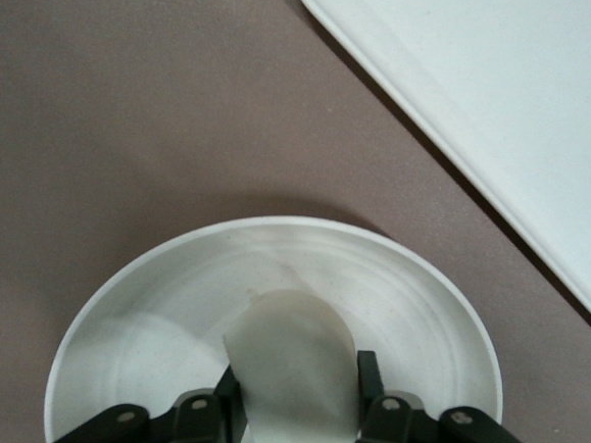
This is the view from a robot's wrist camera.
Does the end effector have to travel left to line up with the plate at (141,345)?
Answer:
yes
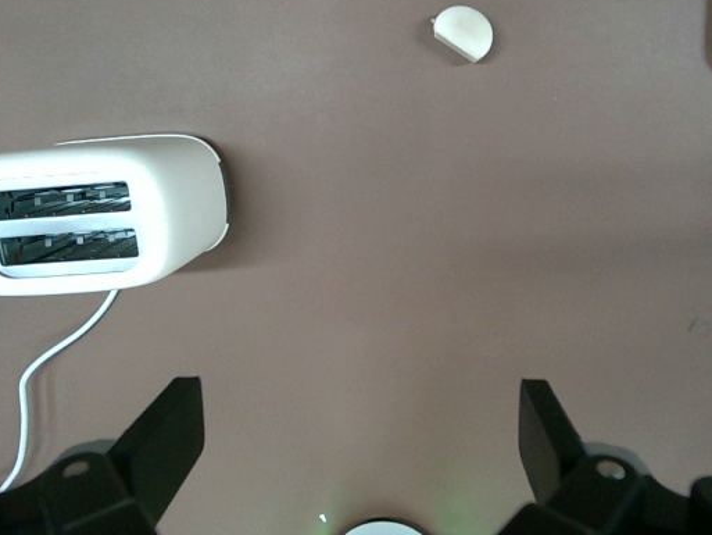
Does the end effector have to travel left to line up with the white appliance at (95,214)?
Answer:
yes
